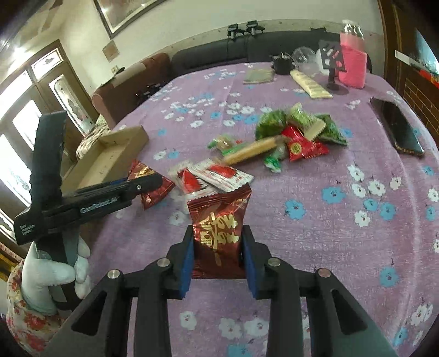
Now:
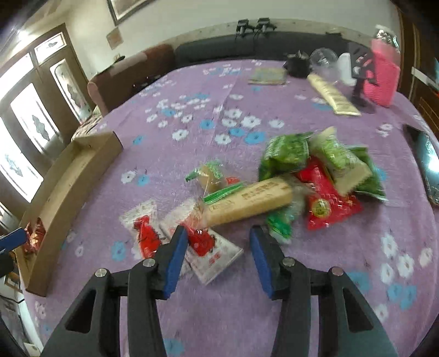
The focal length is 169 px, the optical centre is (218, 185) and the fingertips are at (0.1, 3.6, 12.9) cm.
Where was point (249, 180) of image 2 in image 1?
[250, 141]
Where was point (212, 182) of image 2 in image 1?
[226, 144]
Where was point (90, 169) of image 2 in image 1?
[126, 155]
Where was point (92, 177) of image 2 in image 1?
[128, 161]
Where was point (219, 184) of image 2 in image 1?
[231, 144]
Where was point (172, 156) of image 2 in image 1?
[193, 138]
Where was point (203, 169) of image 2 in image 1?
[219, 138]
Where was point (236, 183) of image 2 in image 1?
[242, 143]
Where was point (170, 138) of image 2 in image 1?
[189, 127]
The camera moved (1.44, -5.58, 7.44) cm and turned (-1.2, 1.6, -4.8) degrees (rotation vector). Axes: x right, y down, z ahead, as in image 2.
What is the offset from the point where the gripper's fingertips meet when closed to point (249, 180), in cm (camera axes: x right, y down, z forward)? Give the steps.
Match in image 1: (250, 141)
Lens distortion: small
Corrected for the turn = (250, 141) rotated by (1.2, -1.6, 4.8) degrees = (249, 140)
Shift in y = 140 - 180 = -40 px
Pixels from centre = 140 - 185 = -45 px
Depth = (focal length · move down - pixels from centre · move ahead) / shift = (169 · (-5.58) - (-45) · 7.44) / (-40) = (-943.02 - (-334.8)) / (-40) = -608.22 / (-40) = 15.2 cm
Right of the camera = (x - centre x) · depth / focal length = (249 - 218) · 15.2 / 169 = 2.8 cm
Down from the camera = (y - centre y) · depth / focal length = (180 - 185) · 15.2 / 169 = -0.4 cm
Offset = (right, down, depth) - fingertips = (2.8, -0.4, 15.2) - (0.1, 3.6, 12.9) = (2.7, -4.0, 2.3) cm
Is that point where the fingertips would close? no
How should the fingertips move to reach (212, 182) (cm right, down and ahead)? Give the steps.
Match in image 1: (226, 144)
Lens distortion: small
Corrected for the turn = (226, 144) rotated by (1.2, -1.6, 4.8) degrees = (225, 141)
Shift in y = 141 - 182 = -41 px
Pixels from centre = 141 - 185 = -44 px
Depth = (focal length · move down - pixels from centre · move ahead) / shift = (169 · (-5.58) - (-44) · 7.44) / (-41) = (-943.02 - (-327.36)) / (-41) = -615.66 / (-41) = 15.0 cm
Right of the camera = (x - centre x) · depth / focal length = (212 - 218) · 15.0 / 169 = -0.5 cm
Down from the camera = (y - centre y) · depth / focal length = (182 - 185) · 15.0 / 169 = -0.3 cm
Offset = (right, down, depth) - fingertips = (-0.5, -0.3, 15.0) - (0.1, 3.6, 12.9) = (-0.6, -3.9, 2.1) cm
Is that point where the fingertips would close? no
